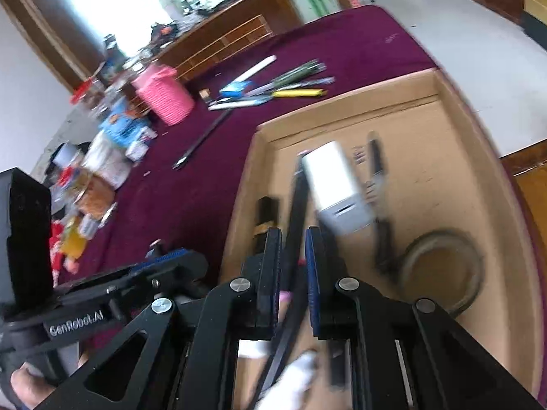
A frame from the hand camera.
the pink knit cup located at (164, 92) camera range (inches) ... 18.1
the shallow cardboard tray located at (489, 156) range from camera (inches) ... 5.0
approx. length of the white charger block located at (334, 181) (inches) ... 2.8
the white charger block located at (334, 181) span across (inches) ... 1.3
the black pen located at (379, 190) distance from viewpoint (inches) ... 7.9
